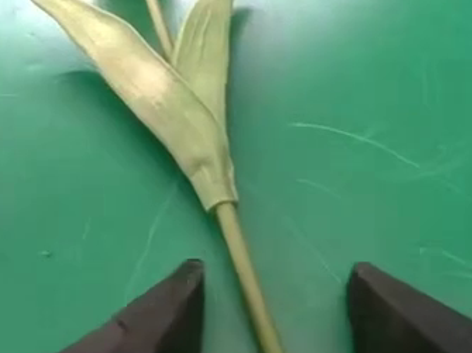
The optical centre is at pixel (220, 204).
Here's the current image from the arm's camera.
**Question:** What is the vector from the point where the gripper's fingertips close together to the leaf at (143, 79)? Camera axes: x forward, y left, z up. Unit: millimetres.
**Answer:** (7, 30, 51)

